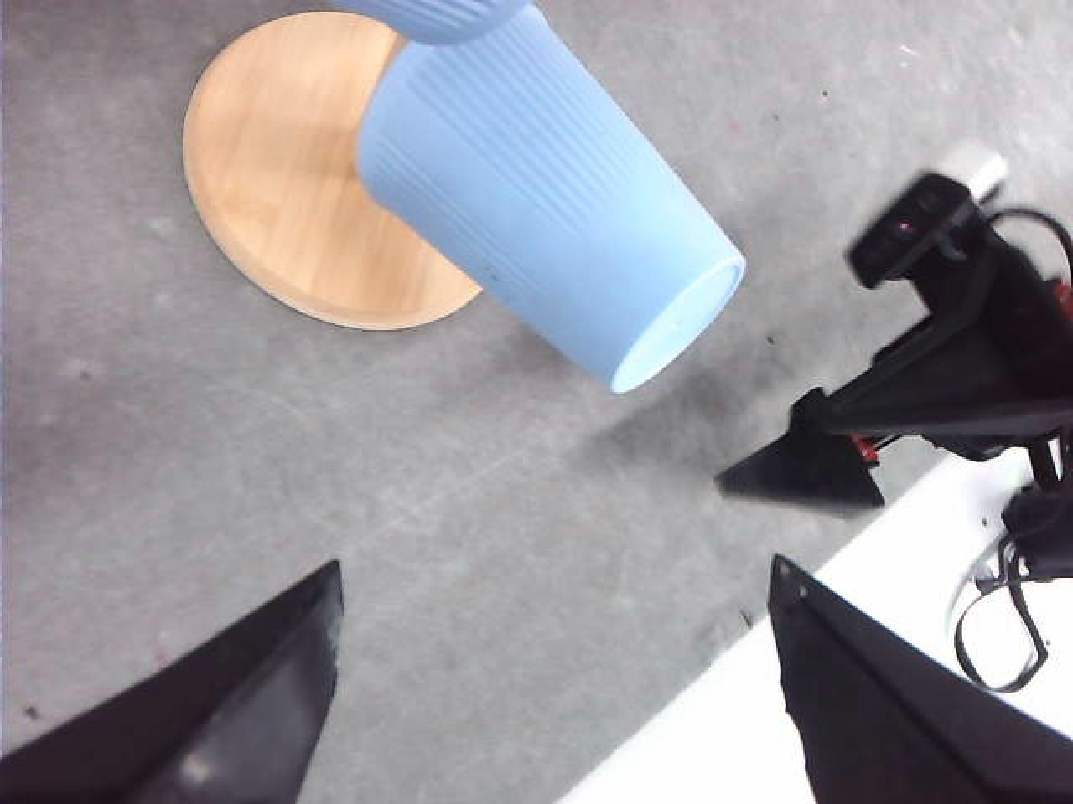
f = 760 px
Query: Does the ribbed blue cup seen at (493, 143) stretch wider than 40 millimetres? (yes/no)
Result: Yes
Query: In this picture, how far from the camera is the ribbed blue cup seen at (493, 143) in millimeters? Say it as you would aloud.
Result: Two hundred seventeen millimetres
Query: Can u tell how long the ribbed blue cup seen at (493, 143) is
Answer in millimeters. Say it as you would aloud.
Result: One hundred twenty-nine millimetres
